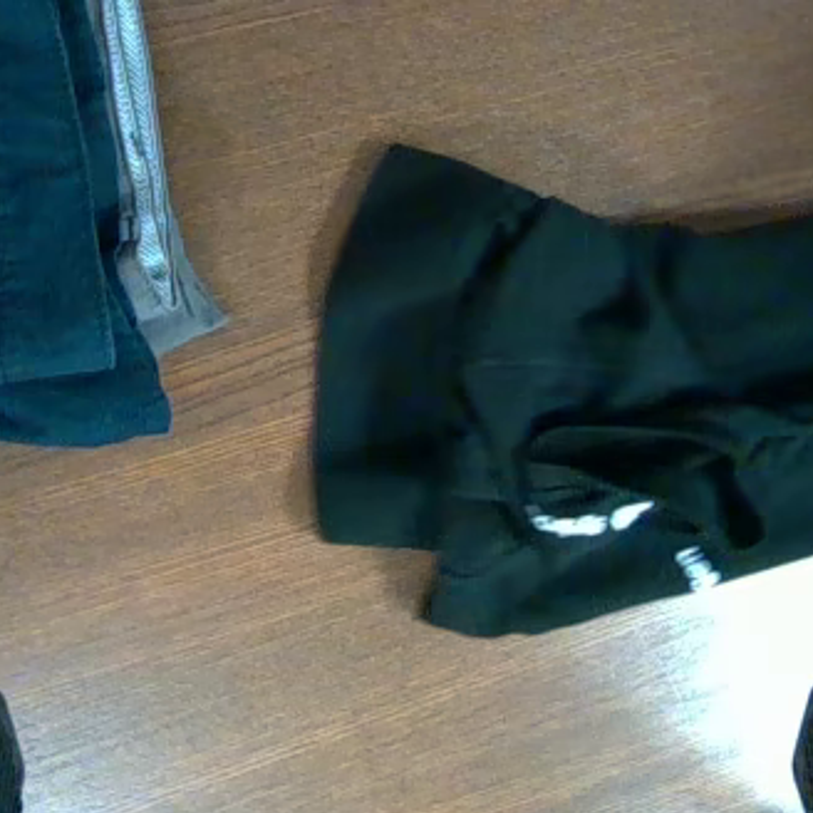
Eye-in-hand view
Imagine arms parked at each side of the frame. Which arm, left or right, would need to stretch less to reach the black fabric at column 645, row 407?
A) right
B) left
Answer:
A
To get the black fabric at column 645, row 407 out of the picture by the longest sideways route, do I slide it right or left?
A) right
B) left
Answer:
B
